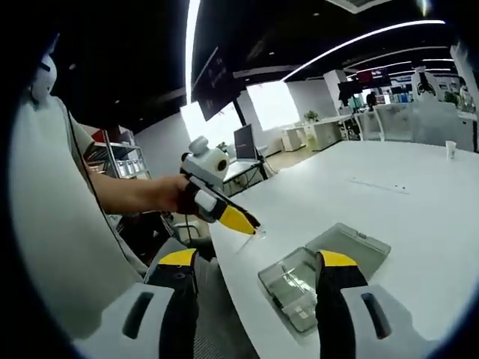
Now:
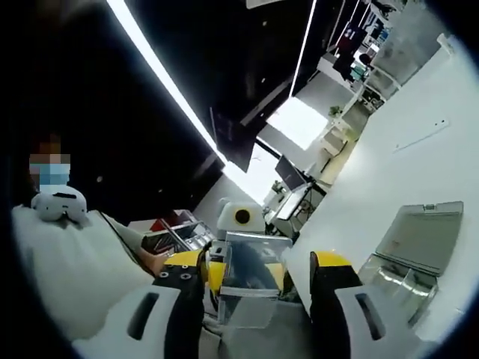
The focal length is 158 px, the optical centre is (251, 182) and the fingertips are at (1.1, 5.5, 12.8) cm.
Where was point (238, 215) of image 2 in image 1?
[220, 163]
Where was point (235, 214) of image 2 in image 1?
[219, 161]
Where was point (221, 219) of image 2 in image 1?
[205, 160]
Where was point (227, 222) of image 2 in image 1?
[209, 165]
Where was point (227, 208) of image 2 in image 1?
[214, 153]
